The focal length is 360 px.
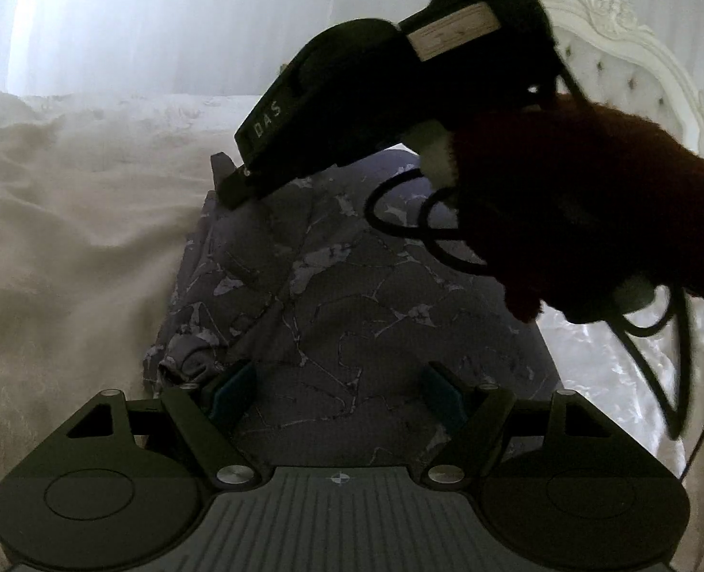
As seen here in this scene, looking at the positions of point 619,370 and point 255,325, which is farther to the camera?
point 619,370

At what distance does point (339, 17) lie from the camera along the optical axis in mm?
1652

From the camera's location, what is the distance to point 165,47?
1071 millimetres

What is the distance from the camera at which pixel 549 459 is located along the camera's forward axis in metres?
0.060

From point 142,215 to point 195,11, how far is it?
140.3 cm

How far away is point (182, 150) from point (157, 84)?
107.9 cm

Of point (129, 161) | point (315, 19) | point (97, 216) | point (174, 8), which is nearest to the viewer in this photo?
point (97, 216)

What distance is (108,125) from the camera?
0.443m

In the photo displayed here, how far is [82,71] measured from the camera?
2.801 ft

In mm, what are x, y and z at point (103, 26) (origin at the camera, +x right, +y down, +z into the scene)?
(-887, -950, 805)

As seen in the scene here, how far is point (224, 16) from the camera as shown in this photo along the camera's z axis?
1.182 metres

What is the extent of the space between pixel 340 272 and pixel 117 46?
1430 millimetres

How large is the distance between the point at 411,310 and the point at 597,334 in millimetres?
333

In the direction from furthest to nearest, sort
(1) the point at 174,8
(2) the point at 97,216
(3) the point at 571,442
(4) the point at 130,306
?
(1) the point at 174,8 → (2) the point at 97,216 → (4) the point at 130,306 → (3) the point at 571,442

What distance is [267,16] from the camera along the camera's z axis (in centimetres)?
134.5

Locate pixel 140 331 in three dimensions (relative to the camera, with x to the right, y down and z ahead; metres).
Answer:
(-0.128, 0.028, 0.191)

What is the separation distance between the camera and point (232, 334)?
0.508 ft

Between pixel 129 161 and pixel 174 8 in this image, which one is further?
pixel 174 8

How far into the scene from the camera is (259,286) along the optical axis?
0.559ft

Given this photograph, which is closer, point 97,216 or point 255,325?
point 255,325

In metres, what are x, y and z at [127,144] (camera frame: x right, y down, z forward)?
(-0.324, -0.208, 0.423)

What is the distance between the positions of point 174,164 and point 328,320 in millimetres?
368

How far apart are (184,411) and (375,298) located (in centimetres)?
11.4
